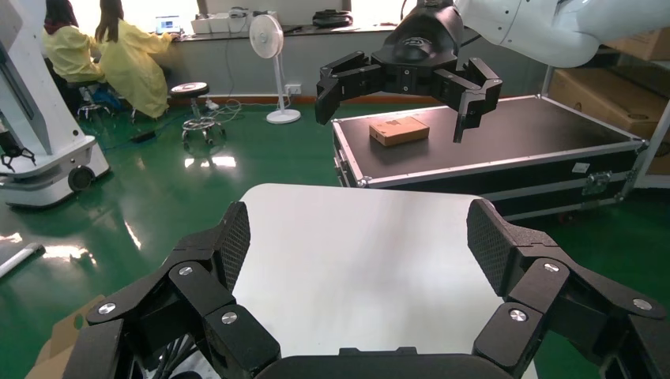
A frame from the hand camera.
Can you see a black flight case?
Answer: yes
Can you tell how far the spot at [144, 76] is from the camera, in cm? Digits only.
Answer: 334
